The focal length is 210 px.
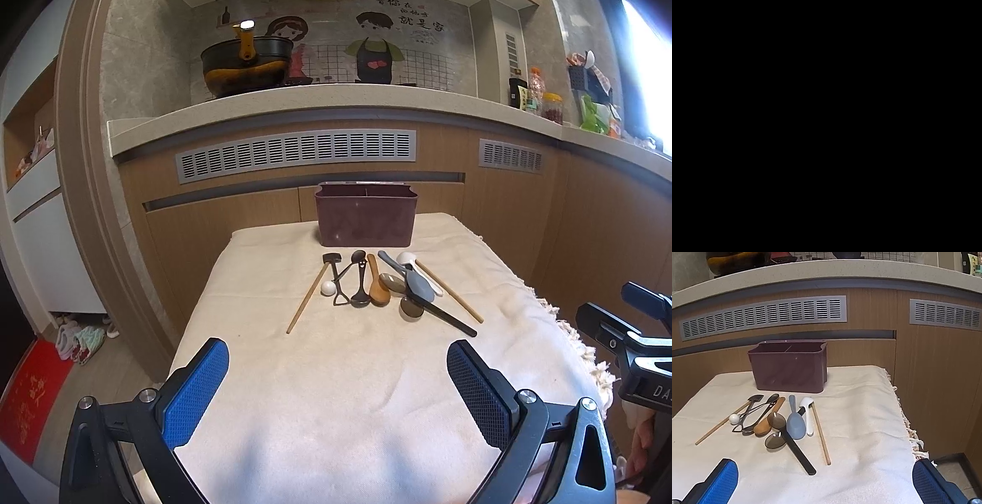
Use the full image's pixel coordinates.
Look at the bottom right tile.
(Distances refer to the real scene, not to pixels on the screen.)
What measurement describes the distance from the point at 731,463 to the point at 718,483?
0.68 inches

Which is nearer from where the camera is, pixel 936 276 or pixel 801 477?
pixel 801 477

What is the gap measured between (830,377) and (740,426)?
283mm

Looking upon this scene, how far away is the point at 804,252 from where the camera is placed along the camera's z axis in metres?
0.995

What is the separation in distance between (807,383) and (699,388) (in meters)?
0.495

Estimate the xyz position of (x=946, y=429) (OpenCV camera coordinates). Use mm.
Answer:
(486, 198, 725)

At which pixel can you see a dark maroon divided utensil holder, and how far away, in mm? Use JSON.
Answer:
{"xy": [790, 367], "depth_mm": 469}

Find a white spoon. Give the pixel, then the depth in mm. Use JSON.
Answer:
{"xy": [807, 413], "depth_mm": 403}

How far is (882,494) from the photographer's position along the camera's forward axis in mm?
218

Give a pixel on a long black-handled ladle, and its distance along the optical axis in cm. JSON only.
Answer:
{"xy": [792, 443], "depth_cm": 31.7}

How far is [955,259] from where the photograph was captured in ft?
2.569

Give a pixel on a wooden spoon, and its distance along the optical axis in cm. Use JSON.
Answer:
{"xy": [764, 423], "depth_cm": 36.7}

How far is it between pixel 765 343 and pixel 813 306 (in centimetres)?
17.5

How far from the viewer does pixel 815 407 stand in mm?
430

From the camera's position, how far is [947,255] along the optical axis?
2.764 feet

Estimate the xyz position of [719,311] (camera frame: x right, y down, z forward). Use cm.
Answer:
(-34.4, -22.5, 58.6)

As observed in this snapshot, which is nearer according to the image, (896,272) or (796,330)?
(896,272)

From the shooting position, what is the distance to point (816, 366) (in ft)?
1.508

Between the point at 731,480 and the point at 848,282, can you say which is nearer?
the point at 731,480

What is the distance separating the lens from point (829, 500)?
22.1cm

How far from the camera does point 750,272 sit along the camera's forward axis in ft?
1.703
